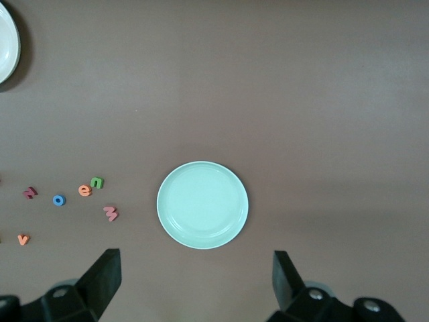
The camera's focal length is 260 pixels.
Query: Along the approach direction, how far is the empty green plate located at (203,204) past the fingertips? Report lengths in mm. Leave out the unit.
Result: 410
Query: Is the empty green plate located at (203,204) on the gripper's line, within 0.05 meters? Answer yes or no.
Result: No
